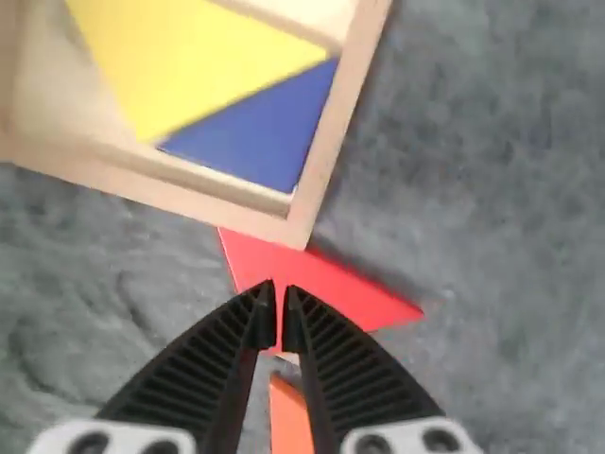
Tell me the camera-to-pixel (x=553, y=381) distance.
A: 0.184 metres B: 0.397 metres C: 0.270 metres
A
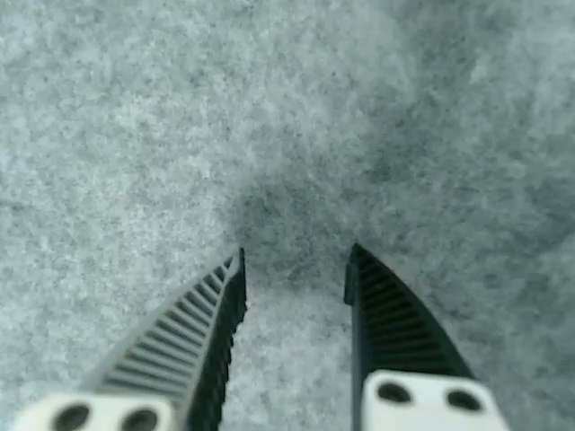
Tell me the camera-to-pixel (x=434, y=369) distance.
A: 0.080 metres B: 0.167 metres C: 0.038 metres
A
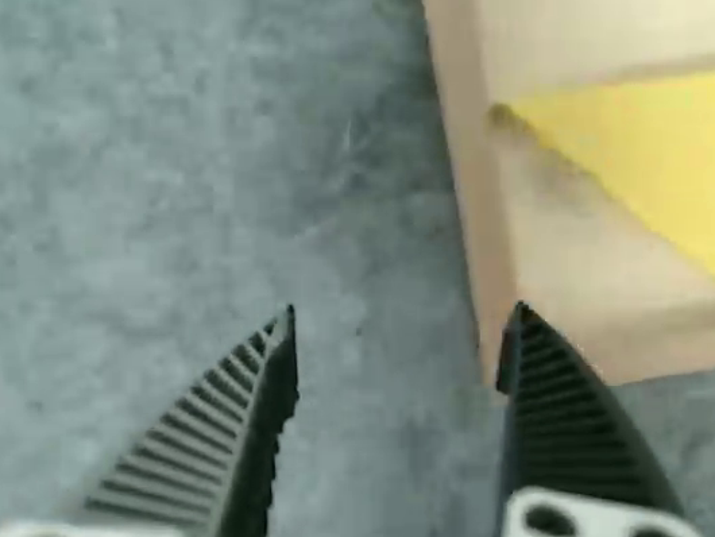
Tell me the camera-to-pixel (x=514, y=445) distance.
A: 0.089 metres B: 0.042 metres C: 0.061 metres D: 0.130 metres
A
